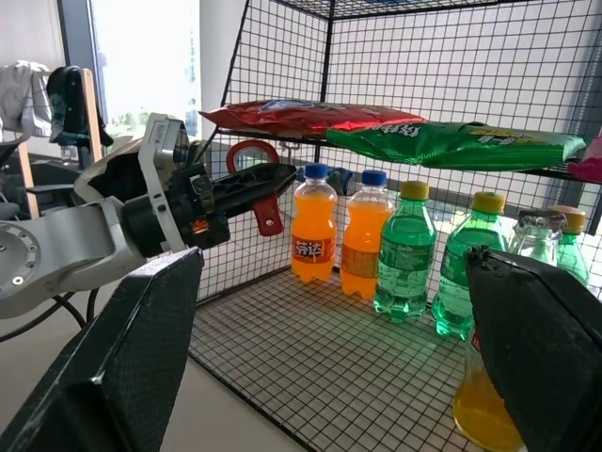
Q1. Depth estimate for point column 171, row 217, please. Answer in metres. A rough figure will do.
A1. Around 0.27 metres.

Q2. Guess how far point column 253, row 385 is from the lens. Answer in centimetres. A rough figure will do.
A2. Around 32 centimetres.

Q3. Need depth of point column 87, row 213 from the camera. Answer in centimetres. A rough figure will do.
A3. Around 27 centimetres.

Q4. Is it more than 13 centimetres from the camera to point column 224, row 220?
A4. Yes.

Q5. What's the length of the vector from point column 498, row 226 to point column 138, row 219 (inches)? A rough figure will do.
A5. Around 13 inches.

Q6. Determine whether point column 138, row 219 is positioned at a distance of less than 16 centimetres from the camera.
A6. No.

